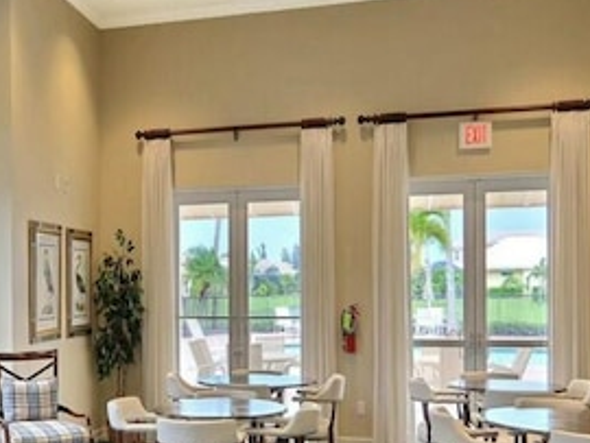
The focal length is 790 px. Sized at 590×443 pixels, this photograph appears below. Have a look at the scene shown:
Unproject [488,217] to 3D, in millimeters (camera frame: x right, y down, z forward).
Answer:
(1751, -14, 7918)

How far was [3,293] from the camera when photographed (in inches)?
240

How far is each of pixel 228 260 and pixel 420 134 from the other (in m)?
2.20

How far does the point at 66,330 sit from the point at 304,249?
2.44 meters

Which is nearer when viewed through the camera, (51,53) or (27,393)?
(27,393)

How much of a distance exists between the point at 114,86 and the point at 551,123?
4.23 m

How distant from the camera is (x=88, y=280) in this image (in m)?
7.76

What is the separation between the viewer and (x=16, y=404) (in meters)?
5.91

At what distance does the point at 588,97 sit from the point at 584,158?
567 millimetres

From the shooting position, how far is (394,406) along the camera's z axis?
762cm

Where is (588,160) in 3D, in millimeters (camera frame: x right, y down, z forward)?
(2520, -504, 7692)

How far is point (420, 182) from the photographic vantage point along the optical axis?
7990 mm

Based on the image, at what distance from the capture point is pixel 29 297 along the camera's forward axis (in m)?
6.37

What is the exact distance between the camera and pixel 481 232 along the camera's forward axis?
7905 mm

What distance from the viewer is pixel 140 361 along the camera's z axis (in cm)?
795

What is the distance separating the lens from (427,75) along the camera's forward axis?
8.01 meters

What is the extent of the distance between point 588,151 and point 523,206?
70 centimetres

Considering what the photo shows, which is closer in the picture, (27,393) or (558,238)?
(27,393)

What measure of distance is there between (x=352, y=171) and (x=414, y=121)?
2.36ft

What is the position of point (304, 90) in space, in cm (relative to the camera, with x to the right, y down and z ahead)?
(6, -127, 812)

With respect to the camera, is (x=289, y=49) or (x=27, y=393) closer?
(x=27, y=393)
